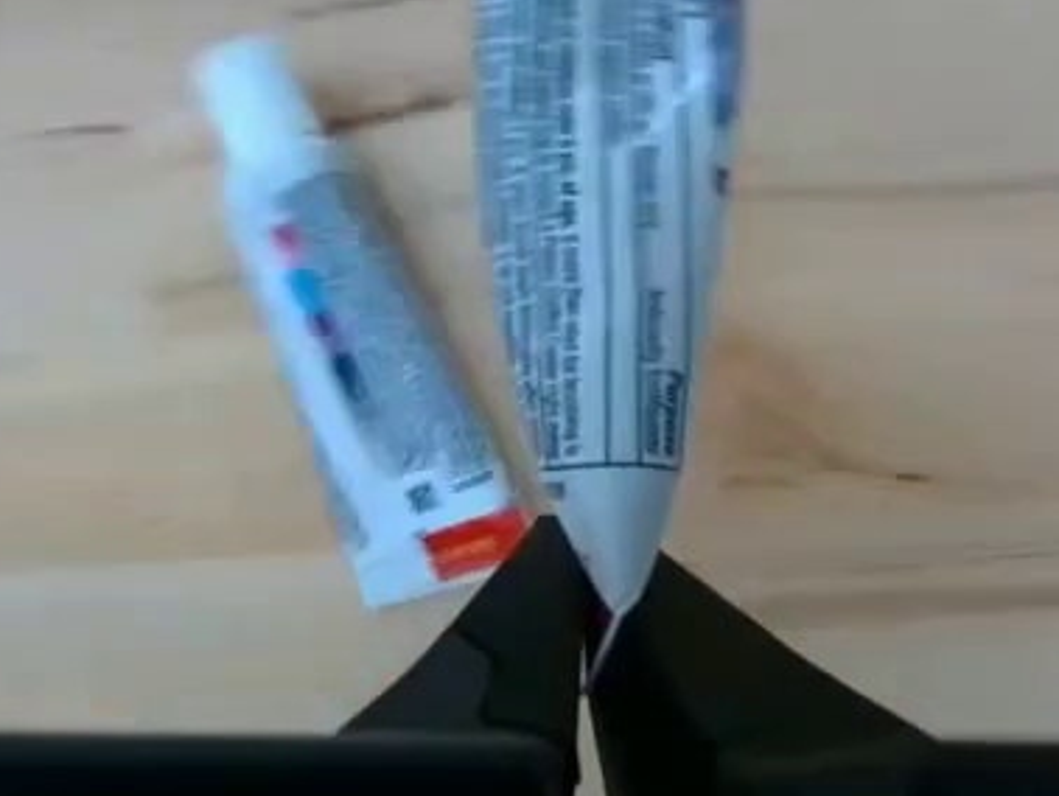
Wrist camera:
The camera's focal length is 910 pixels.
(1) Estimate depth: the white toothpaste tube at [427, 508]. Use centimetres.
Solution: 15.7 centimetres
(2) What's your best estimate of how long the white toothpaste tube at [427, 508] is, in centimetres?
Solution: 10.2 centimetres
